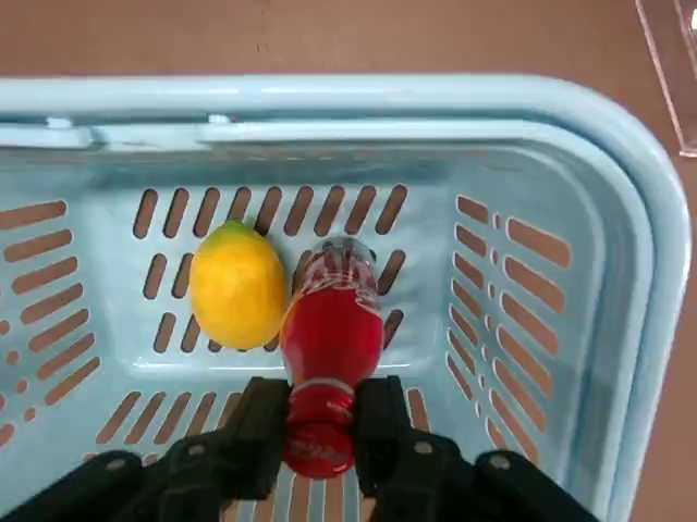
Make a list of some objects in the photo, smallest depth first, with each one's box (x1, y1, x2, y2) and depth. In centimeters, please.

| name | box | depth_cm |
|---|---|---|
| light blue plastic basket | [0, 76, 690, 521] | 18.1 |
| yellow lemon | [189, 221, 286, 350] | 25.8 |

